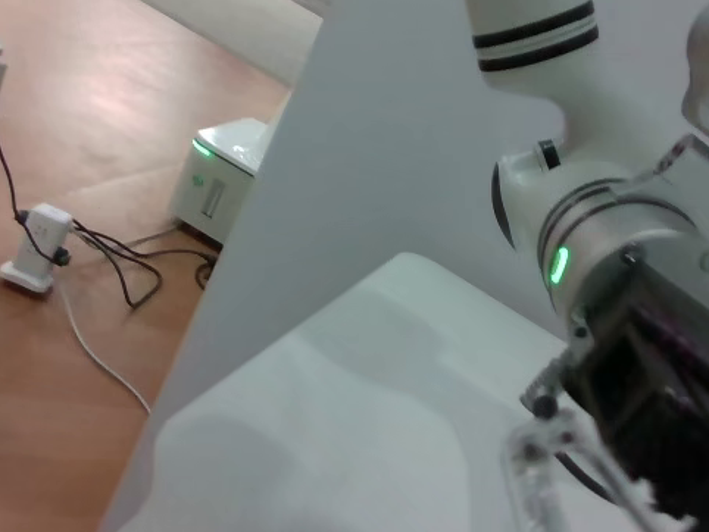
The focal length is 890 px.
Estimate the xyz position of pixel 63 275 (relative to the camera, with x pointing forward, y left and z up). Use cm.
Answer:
(181.4, 58.5, -1.9)

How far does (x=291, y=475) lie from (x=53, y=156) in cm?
197.1

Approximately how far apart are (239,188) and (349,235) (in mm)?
1379

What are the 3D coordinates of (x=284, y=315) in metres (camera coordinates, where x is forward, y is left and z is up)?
(0.859, 0.067, -0.048)

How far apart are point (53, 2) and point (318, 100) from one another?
2.719 m

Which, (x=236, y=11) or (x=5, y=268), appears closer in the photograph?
(x=5, y=268)

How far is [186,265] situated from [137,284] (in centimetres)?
18.4

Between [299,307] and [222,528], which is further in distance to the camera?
[299,307]

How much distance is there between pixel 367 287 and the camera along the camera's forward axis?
0.642 m

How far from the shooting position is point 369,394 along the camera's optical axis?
1.706ft

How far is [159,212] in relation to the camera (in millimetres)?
2243

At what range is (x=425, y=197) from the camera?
2.516 ft

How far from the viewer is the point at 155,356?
5.685 feet

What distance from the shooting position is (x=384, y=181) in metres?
0.778

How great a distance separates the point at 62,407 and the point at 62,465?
13.5cm

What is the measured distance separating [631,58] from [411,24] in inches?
7.00

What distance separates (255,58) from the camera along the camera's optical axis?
3711mm

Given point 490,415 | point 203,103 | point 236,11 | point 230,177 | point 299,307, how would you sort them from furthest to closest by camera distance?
point 236,11 → point 203,103 → point 230,177 → point 299,307 → point 490,415

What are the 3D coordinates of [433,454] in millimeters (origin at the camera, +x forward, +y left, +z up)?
(497, -44, -105)

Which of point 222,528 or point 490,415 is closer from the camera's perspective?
point 222,528

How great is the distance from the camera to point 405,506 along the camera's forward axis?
44.3 cm

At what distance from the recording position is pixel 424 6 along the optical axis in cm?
72.1

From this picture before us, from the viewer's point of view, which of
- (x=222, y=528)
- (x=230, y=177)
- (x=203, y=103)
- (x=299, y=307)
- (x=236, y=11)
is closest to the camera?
(x=222, y=528)
